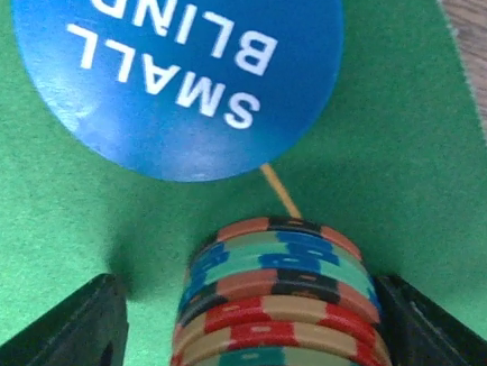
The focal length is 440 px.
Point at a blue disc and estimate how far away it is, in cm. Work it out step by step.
Location: (178, 2)
Endpoints: (15, 27), (342, 27)
Size in pixels = 342 - 15 = 327 px
Real size ~ 4.8 cm
Distance from the camera = focal length * real size / size in pixels = 440 * 4.8 / 327 = 6.5 cm
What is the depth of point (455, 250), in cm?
8.8
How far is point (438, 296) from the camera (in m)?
0.095
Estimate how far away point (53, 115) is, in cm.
7.7
